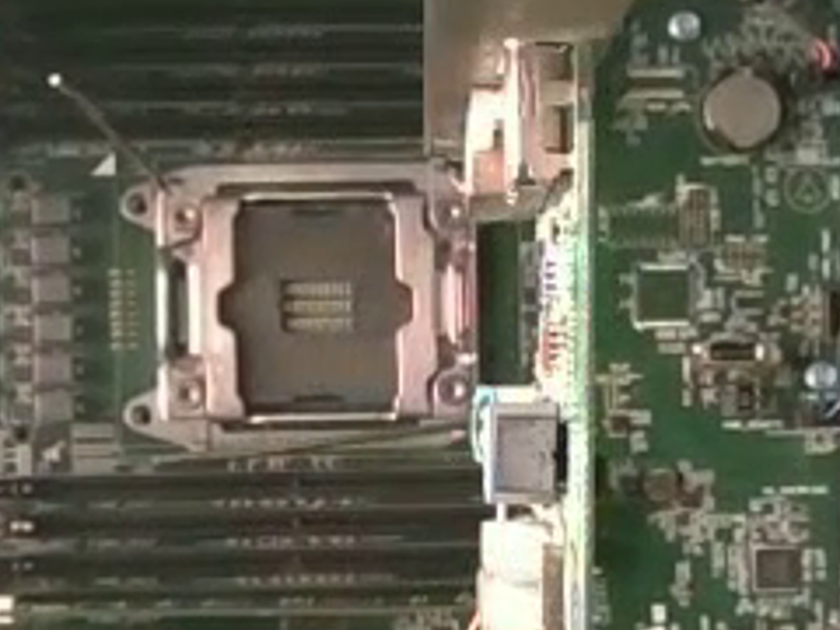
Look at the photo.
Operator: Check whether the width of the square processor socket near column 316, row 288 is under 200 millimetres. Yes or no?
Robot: Yes
